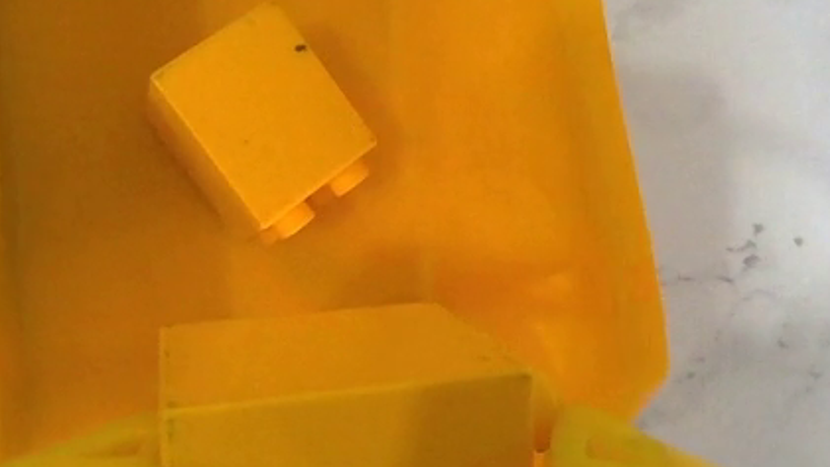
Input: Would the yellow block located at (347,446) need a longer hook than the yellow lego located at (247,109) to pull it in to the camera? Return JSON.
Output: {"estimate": "no"}
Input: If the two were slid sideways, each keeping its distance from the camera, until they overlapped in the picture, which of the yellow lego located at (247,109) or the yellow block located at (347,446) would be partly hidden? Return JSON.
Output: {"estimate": "the yellow lego"}
